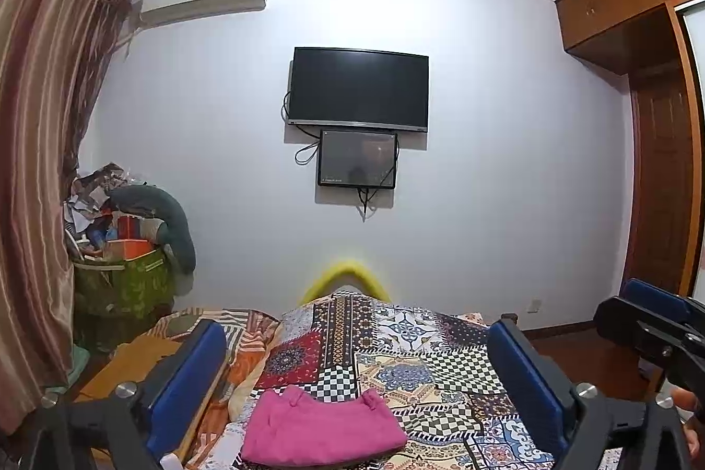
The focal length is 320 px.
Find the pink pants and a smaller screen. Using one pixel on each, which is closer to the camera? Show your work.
Pink pants: at (321, 430), depth ≈ 45.4 cm
Smaller screen: at (357, 157), depth ≈ 159.6 cm
Compare the depths: 45.4 < 159.6
Answer: pink pants
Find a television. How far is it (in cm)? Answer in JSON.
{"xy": [357, 88], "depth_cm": 154.3}
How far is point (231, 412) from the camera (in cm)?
58.0
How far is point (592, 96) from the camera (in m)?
1.699
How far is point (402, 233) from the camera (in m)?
1.751
